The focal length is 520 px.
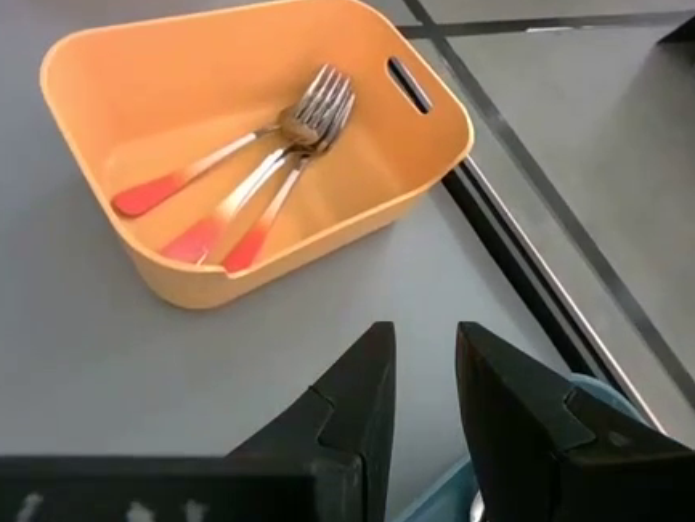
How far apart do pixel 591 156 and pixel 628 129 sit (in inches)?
12.26

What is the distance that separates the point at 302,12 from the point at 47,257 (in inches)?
8.09

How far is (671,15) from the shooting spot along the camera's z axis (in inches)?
103.95

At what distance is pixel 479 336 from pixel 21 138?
0.317 m

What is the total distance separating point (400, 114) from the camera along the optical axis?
1.150ft

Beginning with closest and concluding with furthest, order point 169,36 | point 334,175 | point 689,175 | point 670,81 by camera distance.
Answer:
point 169,36 < point 334,175 < point 689,175 < point 670,81

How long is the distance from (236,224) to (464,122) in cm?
14.9

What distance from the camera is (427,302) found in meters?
0.336

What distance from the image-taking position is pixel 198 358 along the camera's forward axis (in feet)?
0.921

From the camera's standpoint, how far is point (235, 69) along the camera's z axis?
0.332 metres

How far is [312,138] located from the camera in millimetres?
352

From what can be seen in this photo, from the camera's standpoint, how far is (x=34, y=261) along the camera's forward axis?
0.284 metres

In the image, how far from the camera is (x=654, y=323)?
61.12 inches

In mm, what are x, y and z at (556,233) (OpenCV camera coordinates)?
(666, -87, 1626)

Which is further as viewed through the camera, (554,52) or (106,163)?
(554,52)

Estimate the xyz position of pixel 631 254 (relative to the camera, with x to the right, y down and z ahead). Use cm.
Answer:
(94.7, -2.2, 167.4)

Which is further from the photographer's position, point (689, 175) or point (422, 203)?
point (689, 175)

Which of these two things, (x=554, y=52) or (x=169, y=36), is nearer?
(x=169, y=36)

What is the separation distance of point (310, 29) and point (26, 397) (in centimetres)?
26.4

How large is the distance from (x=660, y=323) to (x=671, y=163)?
79.9 cm

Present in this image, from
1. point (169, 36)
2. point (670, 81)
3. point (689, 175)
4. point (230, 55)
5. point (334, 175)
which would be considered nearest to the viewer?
point (169, 36)

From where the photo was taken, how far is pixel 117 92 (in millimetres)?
294

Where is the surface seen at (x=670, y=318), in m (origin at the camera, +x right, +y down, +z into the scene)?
(1.025, 0.184, 1.583)
